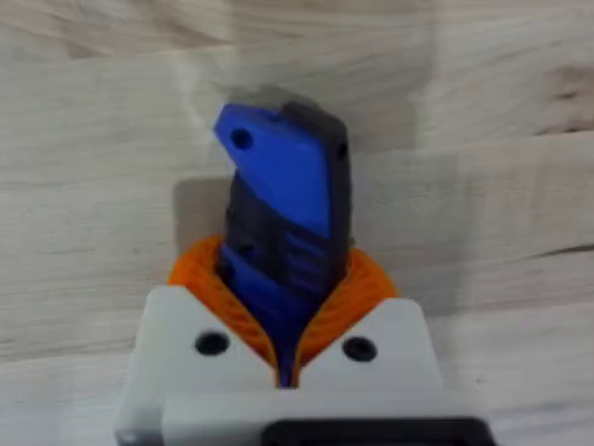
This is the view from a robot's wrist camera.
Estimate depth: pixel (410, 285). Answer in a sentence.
The distance between the lens and pixel (410, 285) is 22.6 centimeters.

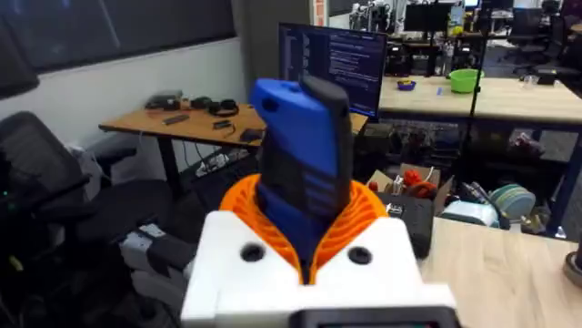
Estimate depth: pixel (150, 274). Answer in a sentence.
The distance between the lens and pixel (150, 274) is 53.6 centimeters.

